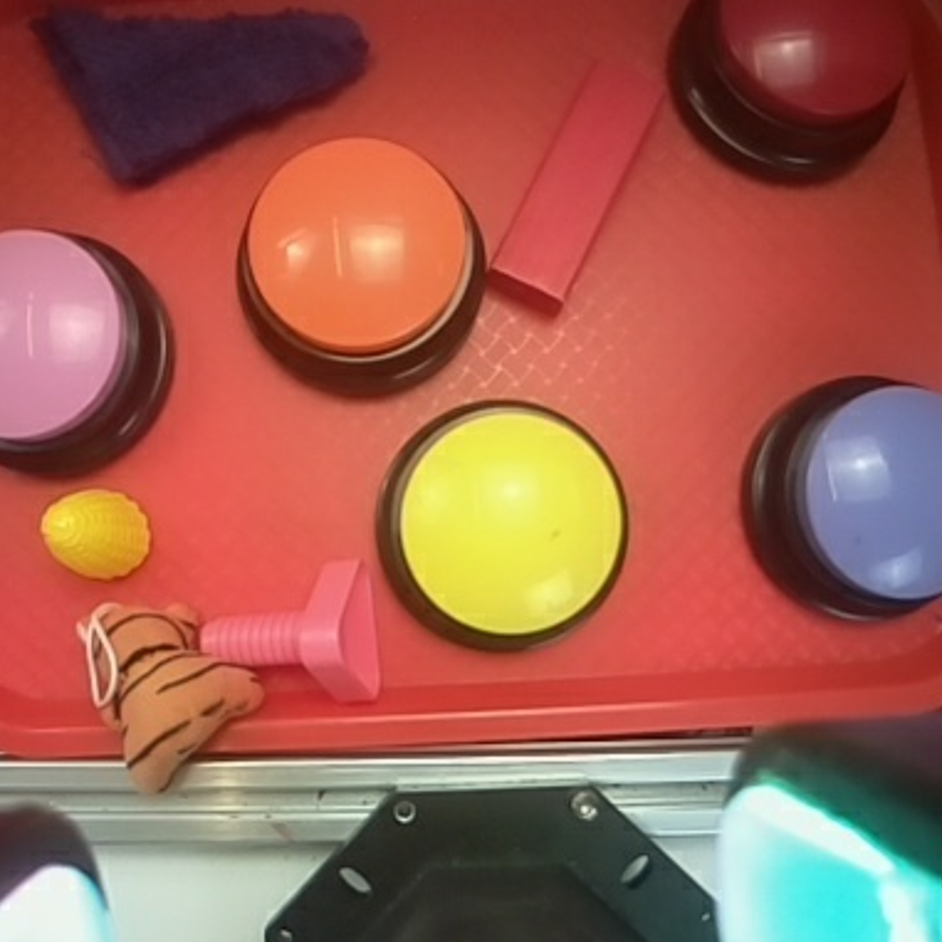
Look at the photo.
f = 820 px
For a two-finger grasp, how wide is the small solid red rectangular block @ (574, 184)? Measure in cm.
Roughly 2.8 centimeters.

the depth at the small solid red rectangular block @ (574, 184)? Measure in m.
It's about 0.293 meters away.

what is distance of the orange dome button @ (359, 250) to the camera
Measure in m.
Somewhere near 0.273 meters.

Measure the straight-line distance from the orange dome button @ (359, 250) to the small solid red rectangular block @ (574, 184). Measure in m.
roughly 0.085 meters

